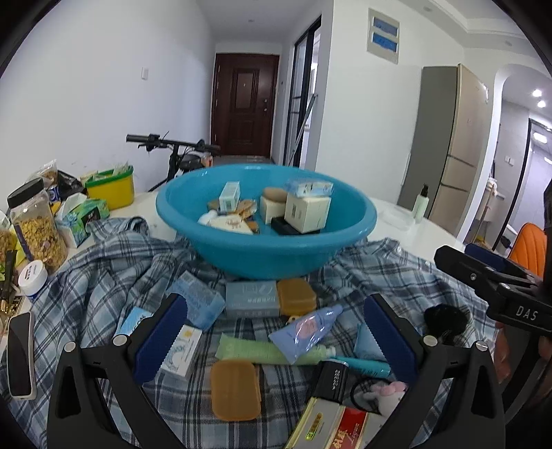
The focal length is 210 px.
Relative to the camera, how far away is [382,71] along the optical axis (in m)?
1.201

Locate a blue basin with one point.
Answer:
(266, 254)

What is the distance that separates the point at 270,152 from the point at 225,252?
4.267 metres

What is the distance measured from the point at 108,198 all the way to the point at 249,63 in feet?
13.448

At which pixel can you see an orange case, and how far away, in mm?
(235, 389), 146 mm

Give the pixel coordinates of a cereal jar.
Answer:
(38, 228)

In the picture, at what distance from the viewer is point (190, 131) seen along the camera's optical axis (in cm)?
229.6

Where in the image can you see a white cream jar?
(33, 278)

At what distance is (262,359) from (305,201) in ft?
0.801

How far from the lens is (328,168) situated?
1.664m

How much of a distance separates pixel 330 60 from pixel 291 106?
5.456ft

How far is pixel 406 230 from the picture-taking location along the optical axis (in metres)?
0.478

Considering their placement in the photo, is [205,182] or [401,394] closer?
[401,394]

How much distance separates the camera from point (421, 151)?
4.815 feet

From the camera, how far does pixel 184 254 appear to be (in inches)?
11.22

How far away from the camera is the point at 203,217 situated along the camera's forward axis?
1.138 ft

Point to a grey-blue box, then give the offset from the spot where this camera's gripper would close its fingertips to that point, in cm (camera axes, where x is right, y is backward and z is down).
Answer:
(251, 299), offset (-2.8, -10.7, 4.2)

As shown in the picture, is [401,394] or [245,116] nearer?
[401,394]

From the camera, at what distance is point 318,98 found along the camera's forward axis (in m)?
1.458

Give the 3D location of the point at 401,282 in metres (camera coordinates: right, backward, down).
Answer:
(0.211, -0.304, 0.082)

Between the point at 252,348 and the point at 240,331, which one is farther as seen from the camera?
the point at 240,331

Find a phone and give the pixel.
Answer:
(21,356)

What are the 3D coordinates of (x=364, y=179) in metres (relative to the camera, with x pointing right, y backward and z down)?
(0.799, -1.746, -0.484)
